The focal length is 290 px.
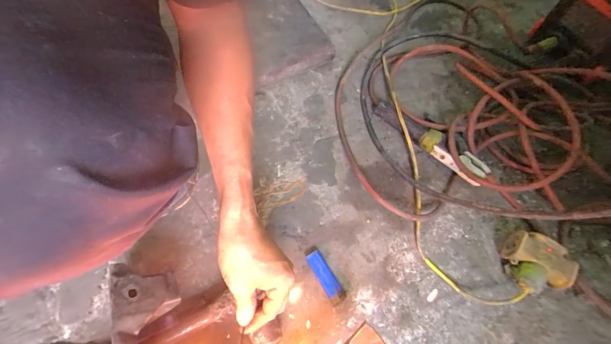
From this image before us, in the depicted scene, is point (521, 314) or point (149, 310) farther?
point (521, 314)

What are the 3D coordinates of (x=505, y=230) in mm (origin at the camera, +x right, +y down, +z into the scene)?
(343, 101, 497)

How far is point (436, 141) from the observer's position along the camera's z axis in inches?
20.29

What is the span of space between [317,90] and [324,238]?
1.002ft

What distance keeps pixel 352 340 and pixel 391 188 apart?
255 mm

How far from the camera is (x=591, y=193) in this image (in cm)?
55.0

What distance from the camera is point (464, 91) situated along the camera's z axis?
2.032 ft

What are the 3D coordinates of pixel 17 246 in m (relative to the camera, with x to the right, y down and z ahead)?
(-0.109, 0.028, 0.115)

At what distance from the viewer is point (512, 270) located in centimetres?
45.3

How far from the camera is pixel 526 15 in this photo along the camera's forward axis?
2.375 feet

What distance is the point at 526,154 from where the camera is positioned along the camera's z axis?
0.50 m

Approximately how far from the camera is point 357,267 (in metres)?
0.46

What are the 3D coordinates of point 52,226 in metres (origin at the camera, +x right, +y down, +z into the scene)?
(-0.100, 0.022, 0.119)

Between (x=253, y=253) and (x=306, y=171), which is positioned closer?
(x=253, y=253)

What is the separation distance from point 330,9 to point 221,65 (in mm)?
484

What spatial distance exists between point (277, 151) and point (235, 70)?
0.709ft

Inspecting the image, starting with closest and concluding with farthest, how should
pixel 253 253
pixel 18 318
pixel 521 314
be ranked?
pixel 253 253 → pixel 18 318 → pixel 521 314

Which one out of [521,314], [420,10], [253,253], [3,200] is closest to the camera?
[3,200]

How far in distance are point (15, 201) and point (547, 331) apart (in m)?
0.61

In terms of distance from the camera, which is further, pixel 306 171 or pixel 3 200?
pixel 306 171

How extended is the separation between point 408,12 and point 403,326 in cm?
69.4

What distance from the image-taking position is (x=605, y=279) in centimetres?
46.1

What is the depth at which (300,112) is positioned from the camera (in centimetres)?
57.9
